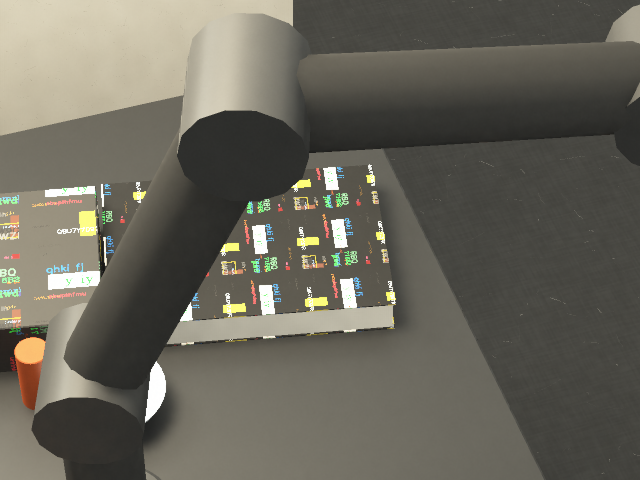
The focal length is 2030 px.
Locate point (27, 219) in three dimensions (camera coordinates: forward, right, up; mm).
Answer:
(1582, -228, 16)

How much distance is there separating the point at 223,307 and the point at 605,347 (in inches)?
42.14

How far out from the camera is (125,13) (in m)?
1.89

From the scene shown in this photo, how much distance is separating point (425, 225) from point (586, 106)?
149.7cm

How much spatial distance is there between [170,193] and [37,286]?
0.41m

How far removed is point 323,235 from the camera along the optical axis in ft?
5.26

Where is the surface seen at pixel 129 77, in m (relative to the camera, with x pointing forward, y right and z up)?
(1.953, -0.183, 0.156)

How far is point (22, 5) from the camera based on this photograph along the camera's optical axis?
184.7 cm

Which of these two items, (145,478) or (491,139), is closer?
(491,139)

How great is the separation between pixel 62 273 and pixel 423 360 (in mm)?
283

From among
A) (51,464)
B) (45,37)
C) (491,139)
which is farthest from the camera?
(45,37)

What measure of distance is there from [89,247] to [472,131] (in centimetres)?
49.2

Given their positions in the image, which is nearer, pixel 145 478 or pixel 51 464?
pixel 145 478

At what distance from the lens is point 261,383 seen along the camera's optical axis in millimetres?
1540

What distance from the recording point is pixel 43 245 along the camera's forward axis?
5.132 ft

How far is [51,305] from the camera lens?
4.999 ft

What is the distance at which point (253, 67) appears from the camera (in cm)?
109.2

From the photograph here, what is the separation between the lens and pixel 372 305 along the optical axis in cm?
155.4

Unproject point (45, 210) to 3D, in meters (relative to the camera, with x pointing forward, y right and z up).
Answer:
(1.589, -0.215, 0.023)

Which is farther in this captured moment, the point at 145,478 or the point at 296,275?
the point at 296,275

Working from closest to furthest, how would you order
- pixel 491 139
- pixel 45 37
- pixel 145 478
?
pixel 491 139 → pixel 145 478 → pixel 45 37

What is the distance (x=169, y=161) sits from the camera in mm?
1145

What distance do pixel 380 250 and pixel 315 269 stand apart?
5.5cm
